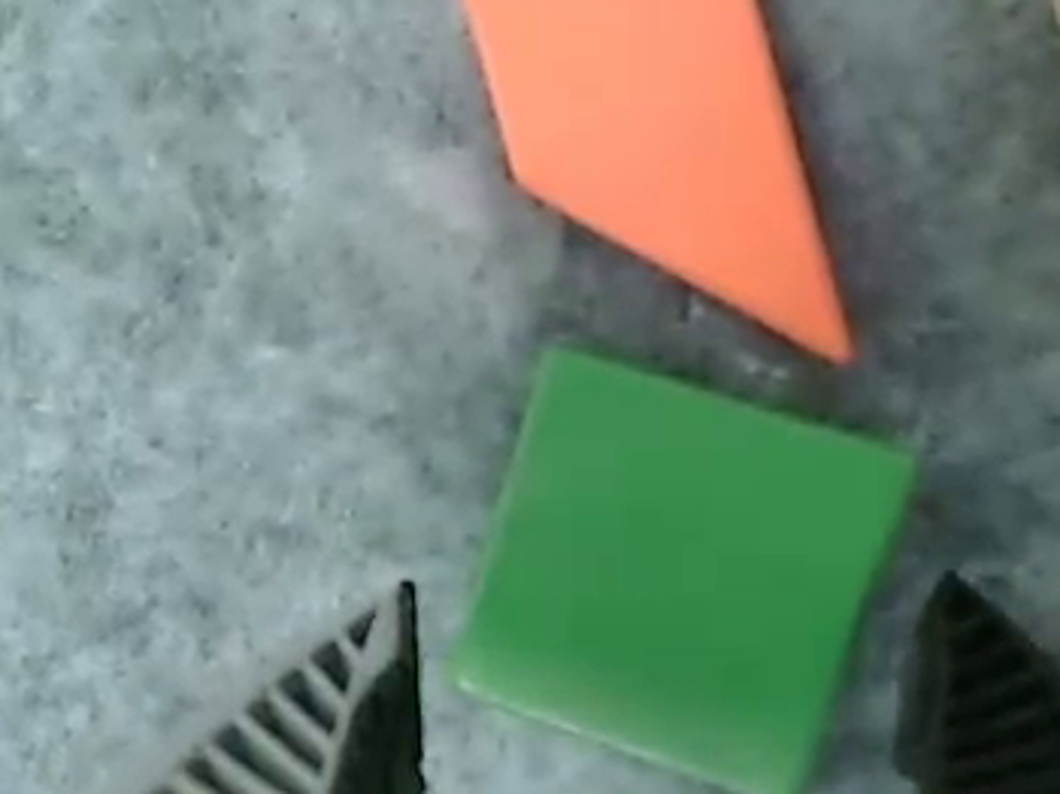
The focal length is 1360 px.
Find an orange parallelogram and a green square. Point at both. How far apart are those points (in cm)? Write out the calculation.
Orange parallelogram: pixel (613, 7), depth ≈ 12.3 cm
Green square: pixel (685, 574), depth ≈ 12.6 cm
Gap in the image plane ≈ 5.2 cm
Depth gap = 12.6 - 12.3 = 0.3 cm
Distance = sqrt(gap in the image plane^2 + depth gap^2) = sqrt(5.2^2 + 0.3^2) = 5.2 cm
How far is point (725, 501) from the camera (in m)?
0.12
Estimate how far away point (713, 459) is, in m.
0.12
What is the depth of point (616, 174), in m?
0.12
